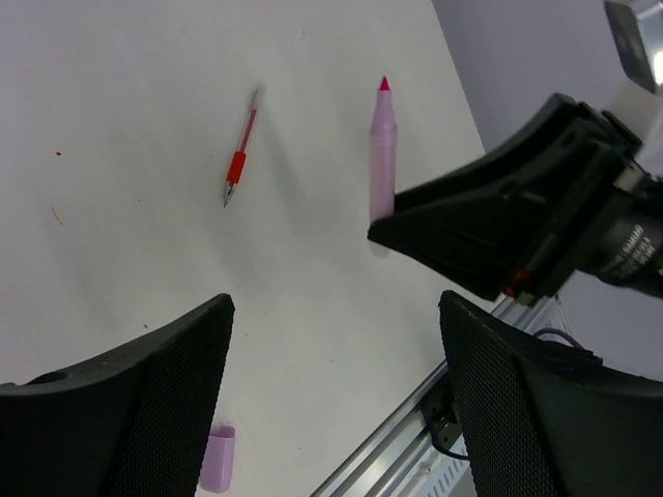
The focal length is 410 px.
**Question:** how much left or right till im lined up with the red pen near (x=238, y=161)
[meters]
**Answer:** left by 0.09 m

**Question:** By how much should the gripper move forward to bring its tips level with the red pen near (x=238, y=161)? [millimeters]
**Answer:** 212 mm

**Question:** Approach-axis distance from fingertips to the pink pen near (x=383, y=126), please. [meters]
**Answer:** 0.09 m

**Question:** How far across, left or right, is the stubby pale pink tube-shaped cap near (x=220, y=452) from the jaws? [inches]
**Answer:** left by 3 in

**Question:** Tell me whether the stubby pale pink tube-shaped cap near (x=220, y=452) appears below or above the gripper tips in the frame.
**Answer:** below

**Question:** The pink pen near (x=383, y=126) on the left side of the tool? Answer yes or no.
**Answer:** no

